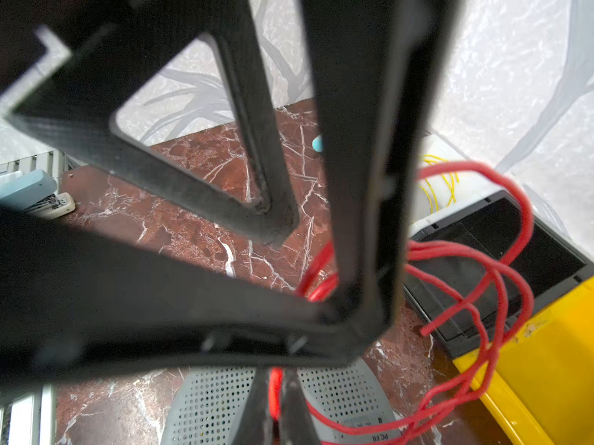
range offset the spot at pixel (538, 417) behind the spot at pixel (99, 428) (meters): 0.05
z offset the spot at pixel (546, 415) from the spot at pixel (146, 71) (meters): 0.23
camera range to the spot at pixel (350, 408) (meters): 0.22
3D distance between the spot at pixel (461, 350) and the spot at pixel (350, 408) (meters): 0.14
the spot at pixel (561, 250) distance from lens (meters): 0.32
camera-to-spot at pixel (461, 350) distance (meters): 0.28
